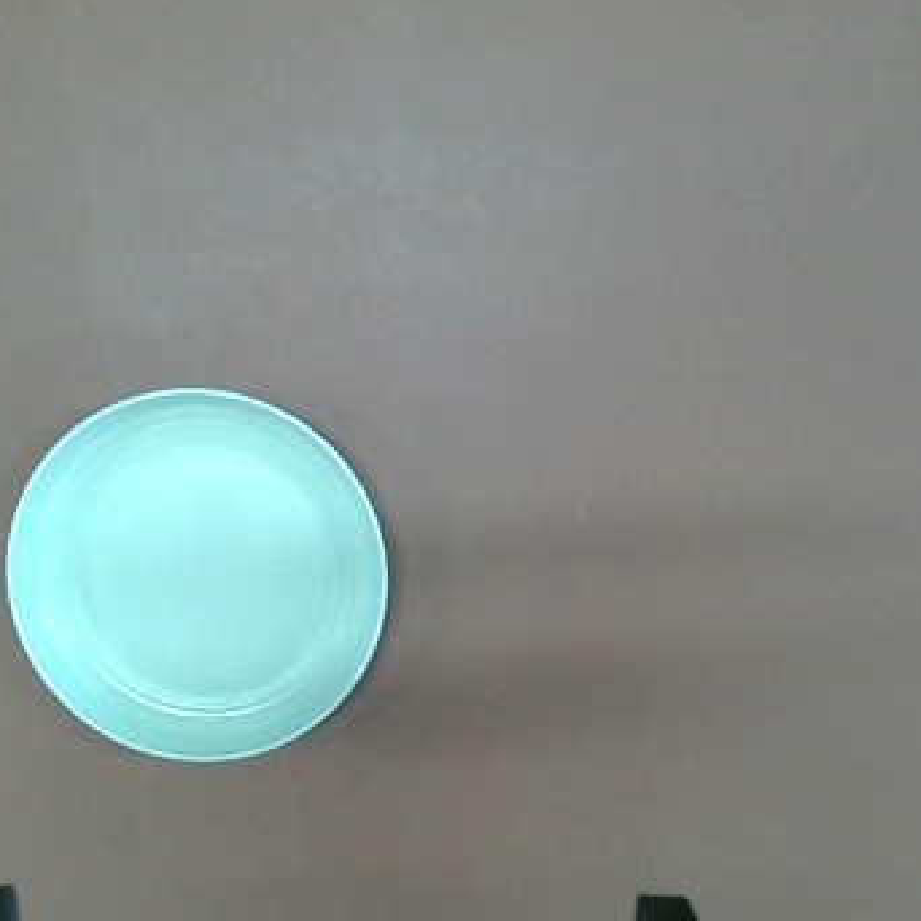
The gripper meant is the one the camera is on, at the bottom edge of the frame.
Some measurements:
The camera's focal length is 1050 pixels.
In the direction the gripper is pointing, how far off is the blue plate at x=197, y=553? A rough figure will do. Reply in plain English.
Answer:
Only counting the approach direction, the blue plate at x=197, y=553 is forward of the fingertip plane by 16 inches.
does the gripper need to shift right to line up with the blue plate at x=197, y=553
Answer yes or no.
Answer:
no
